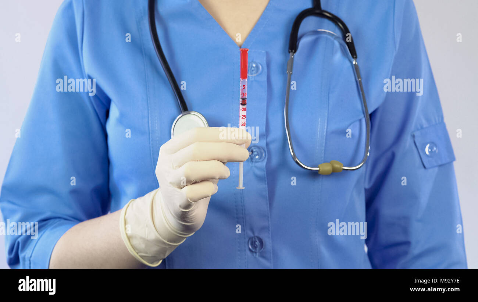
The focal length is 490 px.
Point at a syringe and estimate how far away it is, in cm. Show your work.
Pixel: (243, 103)
Endpoints: (240, 188), (245, 48)
Apparent span = √((245 − 240)² + (188 − 48)²) = 140 px
Real span ≈ 14.0 cm
Distance = focal length × real span / apparent span = 490 × 14.0 / 140 = 49.0 cm
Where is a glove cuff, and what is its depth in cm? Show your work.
Pixel: (146, 231)
Endpoints: (133, 199), (159, 263)
Apparent span = √((159 − 133)² + (263 − 199)²) = 69 px
Real span ≈ 7.5 cm
Distance = focal length × real span / apparent span = 490 × 7.5 / 69 = 53.3 cm
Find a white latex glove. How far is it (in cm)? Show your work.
Pixel: (181, 191)
Endpoints: (133, 255), (227, 128)
Apparent span = √((227 − 133)² + (255 − 128)²) = 158 px
Real span ≈ 16.1 cm
Distance = focal length × real span / apparent span = 490 × 16.1 / 158 = 49.9 cm
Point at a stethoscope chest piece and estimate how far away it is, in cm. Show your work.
Pixel: (188, 122)
Endpoints: (171, 128), (203, 116)
Apparent span = √((203 − 171)² + (128 − 116)²) = 34 px
Real span ≈ 3.8 cm
Distance = focal length × real span / apparent span = 490 × 3.8 / 34 = 54.8 cm
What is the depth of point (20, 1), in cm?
71.8
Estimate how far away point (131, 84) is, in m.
0.562
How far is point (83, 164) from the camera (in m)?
0.589
